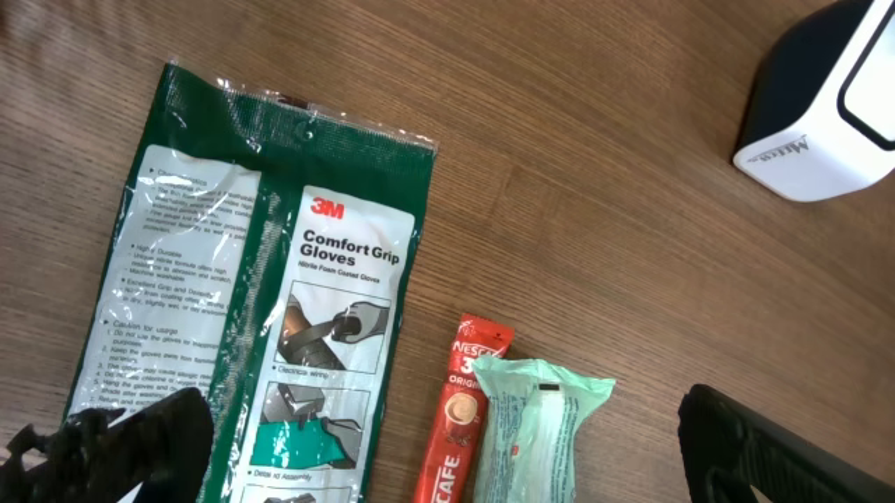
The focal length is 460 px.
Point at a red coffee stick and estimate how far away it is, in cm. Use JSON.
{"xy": [483, 336], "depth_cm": 25.2}
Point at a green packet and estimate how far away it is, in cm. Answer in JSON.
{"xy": [269, 231], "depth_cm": 21.2}
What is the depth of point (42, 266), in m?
0.194
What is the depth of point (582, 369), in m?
0.285
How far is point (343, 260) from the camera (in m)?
0.223
